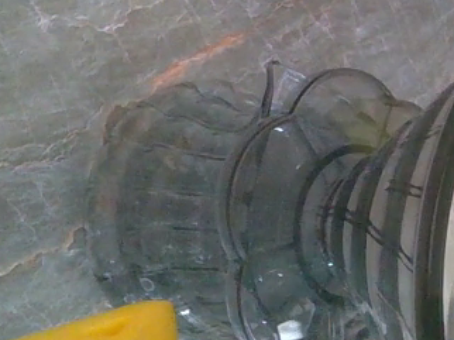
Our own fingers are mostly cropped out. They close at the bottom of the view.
The straight-line distance between the gripper tips and the dripper seen at column 382, row 233 is 0.9 inches.
